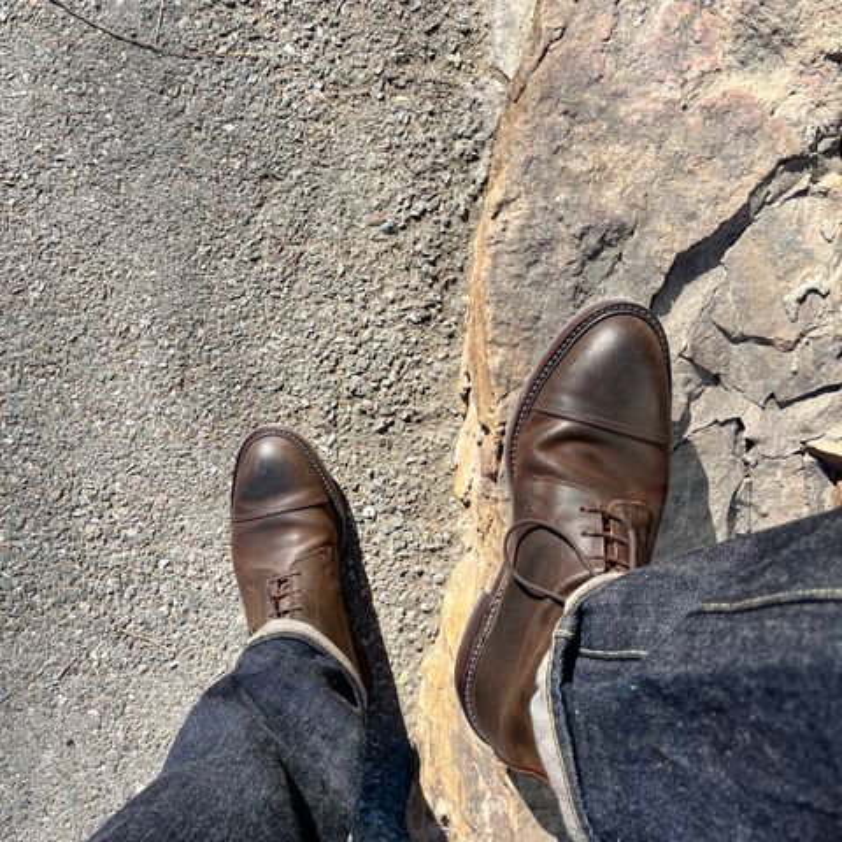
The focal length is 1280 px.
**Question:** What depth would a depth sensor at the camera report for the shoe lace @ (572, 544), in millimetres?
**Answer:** 884 millimetres.

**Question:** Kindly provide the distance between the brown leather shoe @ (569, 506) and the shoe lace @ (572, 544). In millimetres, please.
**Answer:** 31 millimetres.

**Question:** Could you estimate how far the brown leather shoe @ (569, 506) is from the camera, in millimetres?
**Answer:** 901 millimetres.

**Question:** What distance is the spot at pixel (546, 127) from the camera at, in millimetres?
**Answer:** 870 millimetres.

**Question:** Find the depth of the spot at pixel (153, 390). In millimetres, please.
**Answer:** 1011 millimetres.

